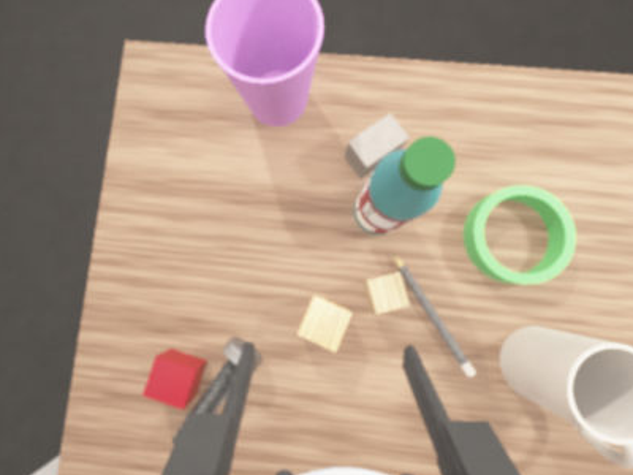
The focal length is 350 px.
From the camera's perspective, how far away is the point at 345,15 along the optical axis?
53.26 inches

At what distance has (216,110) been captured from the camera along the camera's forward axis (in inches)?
14.62

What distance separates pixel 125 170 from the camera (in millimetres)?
362

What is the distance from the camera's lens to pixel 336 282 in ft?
1.16

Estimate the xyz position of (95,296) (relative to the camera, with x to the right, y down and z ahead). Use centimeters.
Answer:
(-23.0, 6.2, 34.6)

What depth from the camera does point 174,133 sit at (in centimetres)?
36.8

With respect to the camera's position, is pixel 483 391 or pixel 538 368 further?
pixel 483 391

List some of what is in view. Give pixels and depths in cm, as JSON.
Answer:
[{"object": "cube", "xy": [325, 323], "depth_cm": 31.1}, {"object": "bottle", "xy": [399, 187], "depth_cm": 22.9}, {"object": "mug", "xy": [600, 387], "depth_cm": 30.9}, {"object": "bolt", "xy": [222, 380], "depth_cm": 31.4}, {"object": "pen", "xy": [434, 317], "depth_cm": 34.2}, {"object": "block", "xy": [174, 379], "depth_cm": 30.4}]

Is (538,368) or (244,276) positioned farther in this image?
(244,276)

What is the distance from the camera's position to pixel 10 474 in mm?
1137

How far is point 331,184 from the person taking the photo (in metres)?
0.36

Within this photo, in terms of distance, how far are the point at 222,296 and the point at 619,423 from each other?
13.56 inches

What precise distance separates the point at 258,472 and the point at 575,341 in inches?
11.88

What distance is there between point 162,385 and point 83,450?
0.406 ft

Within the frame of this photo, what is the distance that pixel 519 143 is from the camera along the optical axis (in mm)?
373

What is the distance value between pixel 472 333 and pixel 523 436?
10.5cm

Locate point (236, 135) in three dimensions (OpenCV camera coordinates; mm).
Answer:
(-87, -110, 369)
